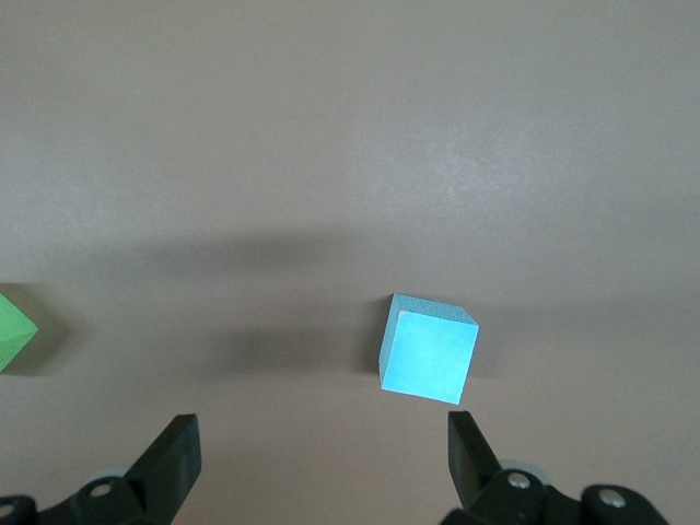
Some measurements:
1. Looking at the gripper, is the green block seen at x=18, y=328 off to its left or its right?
left
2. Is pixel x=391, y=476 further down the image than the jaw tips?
yes
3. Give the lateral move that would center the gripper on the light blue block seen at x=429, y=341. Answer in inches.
right: 2.6
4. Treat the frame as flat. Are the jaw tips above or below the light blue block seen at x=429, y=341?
below
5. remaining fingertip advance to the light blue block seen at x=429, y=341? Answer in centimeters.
13.8
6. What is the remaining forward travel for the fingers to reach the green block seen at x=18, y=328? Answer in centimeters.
19.5
